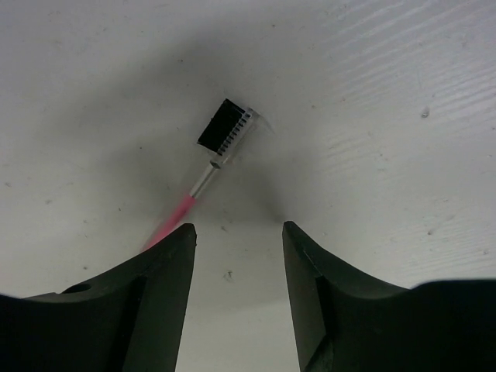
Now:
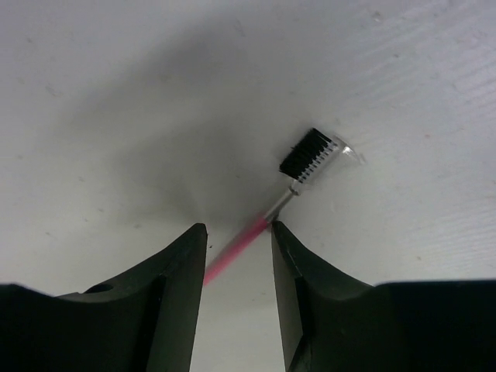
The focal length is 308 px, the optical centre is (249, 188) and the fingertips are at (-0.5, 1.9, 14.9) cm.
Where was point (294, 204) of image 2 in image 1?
[218, 178]
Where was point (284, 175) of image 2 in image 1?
[204, 148]
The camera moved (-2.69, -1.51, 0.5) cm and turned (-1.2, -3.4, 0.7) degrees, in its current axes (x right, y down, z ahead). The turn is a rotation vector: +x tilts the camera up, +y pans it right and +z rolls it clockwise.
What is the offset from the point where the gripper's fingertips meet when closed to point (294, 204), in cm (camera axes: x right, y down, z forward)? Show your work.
Match in image 1: (218, 178)
Lens distortion: small
Corrected for the turn = (218, 178) rotated by (1.2, 3.4, -0.7) degrees = (236, 172)
Parallax in x = 236 − 294 = -58 px
Pixels from centre = 236 − 249 = -13 px
Depth = (focal length × move right − pixels from centre × move ahead) ÷ parallax = (308 × (-2.69) − (-13) × 0.5) ÷ (-58) = (-828.52 − (-6.5)) ÷ (-58) = -822.02 ÷ (-58) = 14.2 cm
Right of the camera = (x − centre x) × depth ÷ focal length = (294 − 249) × 14.2 ÷ 308 = 2.1 cm
Down from the camera = (y − centre y) × depth ÷ focal length = (204 − 188) × 14.2 ÷ 308 = 0.7 cm
From the fingertips = (right, down, depth) − fingertips = (2.1, 0.7, 14.2) − (-0.5, 1.9, 14.9) = (2.6, -1.2, -0.7) cm
Between the fingers? maybe
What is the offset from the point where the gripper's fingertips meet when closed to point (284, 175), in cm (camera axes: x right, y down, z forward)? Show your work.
Match in image 1: (204, 148)
Lens distortion: small
Corrected for the turn = (204, 148) rotated by (1.2, 3.4, -0.7) degrees = (222, 142)
Parallax in x = 222 − 284 = -62 px
Pixels from centre = 222 − 249 = -27 px
Depth = (focal length × move right − pixels from centre × move ahead) ÷ parallax = (308 × (-2.69) − (-27) × 0.5) ÷ (-62) = (-828.52 − (-13.5)) ÷ (-62) = -815.02 ÷ (-62) = 13.1 cm
Right of the camera = (x − centre x) × depth ÷ focal length = (284 − 249) × 13.1 ÷ 308 = 1.5 cm
Down from the camera = (y − centre y) × depth ÷ focal length = (175 − 188) × 13.1 ÷ 308 = -0.6 cm
From the fingertips = (right, down, depth) − fingertips = (1.5, -0.6, 13.1) − (-0.5, 1.9, 14.9) = (2.0, -2.5, -1.8) cm
Between the fingers? no
